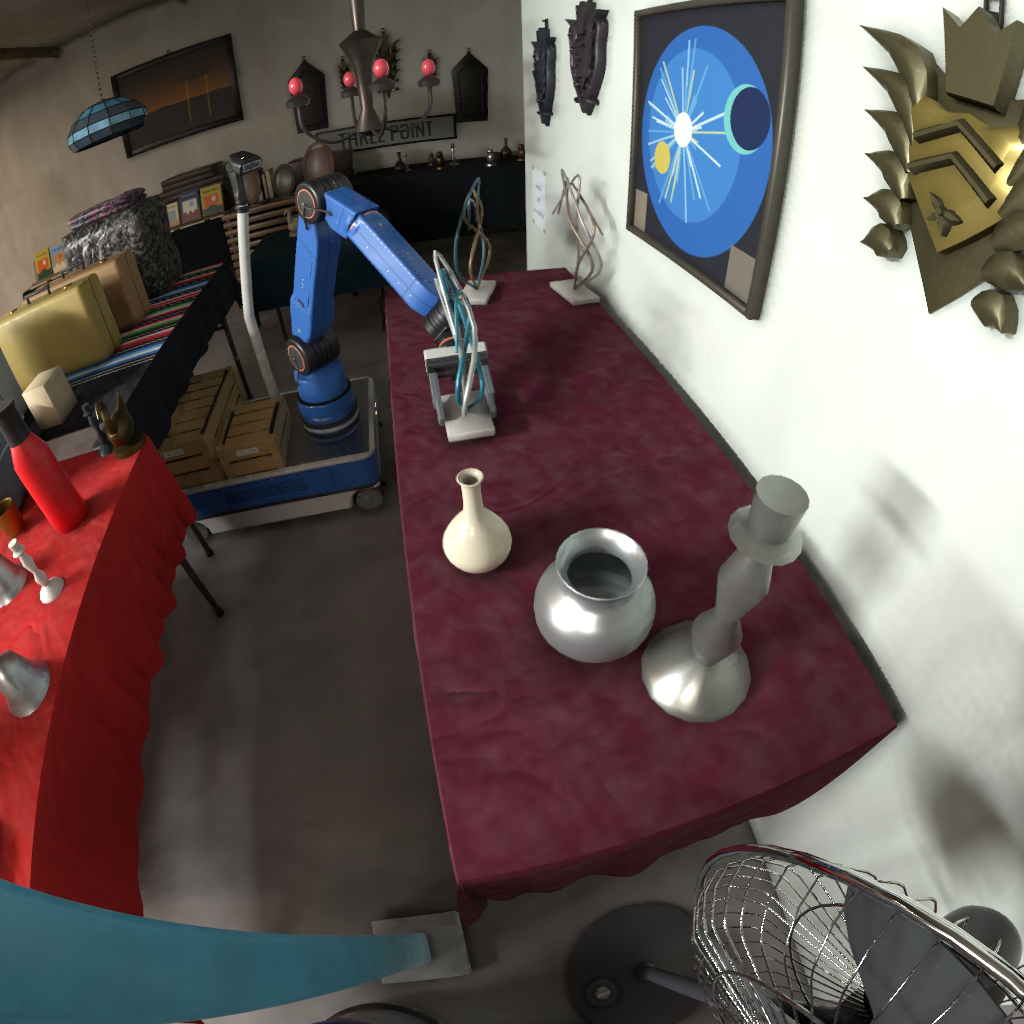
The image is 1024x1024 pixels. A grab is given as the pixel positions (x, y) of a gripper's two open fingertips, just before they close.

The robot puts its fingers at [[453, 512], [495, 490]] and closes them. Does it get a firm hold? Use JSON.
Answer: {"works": true}

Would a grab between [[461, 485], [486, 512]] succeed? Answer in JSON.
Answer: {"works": true}

